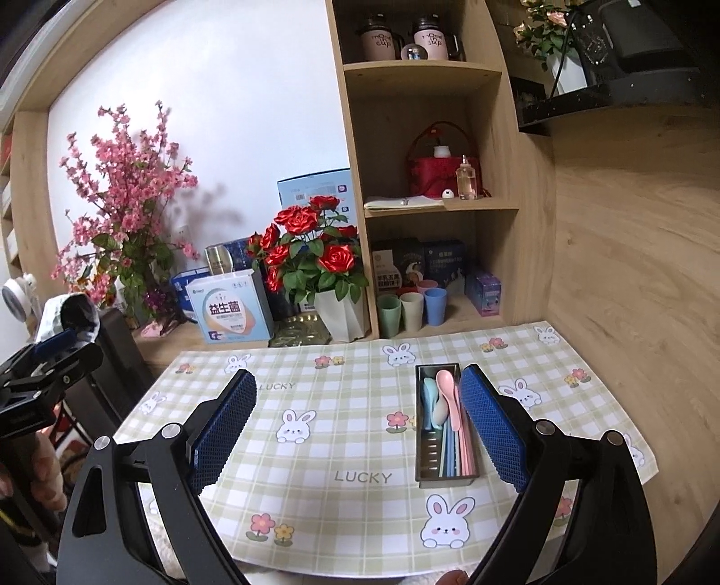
Q: Depth-wise, the pale blue spoon at (x=431, y=396) or the checked bunny mat at (x=324, y=450): which comes first? Reply in plain English.
A: Weighing the pale blue spoon at (x=431, y=396) against the checked bunny mat at (x=324, y=450) for camera distance, the nearer is the checked bunny mat.
Q: What's the depth to the probiotic box at (x=232, y=315)? Reply in plain English.
A: From where the picture was taken, the probiotic box at (x=232, y=315) is about 34.6 inches away.
Q: Please tell me the depth of the spot at pixel (x=562, y=136) as seen from the camera. Reply in plain English.
A: Seen from the camera, the spot at pixel (x=562, y=136) lies at a depth of 18.5 inches.
Q: From where this photo was taken, how far away is the spot at pixel (x=535, y=200)? Reply in plain English.
A: As far as I can tell, the spot at pixel (x=535, y=200) is 23.3 inches from the camera.
Q: Compared with the spot at pixel (x=516, y=217), is the spot at pixel (x=195, y=170) farther from the camera?
A: Yes.
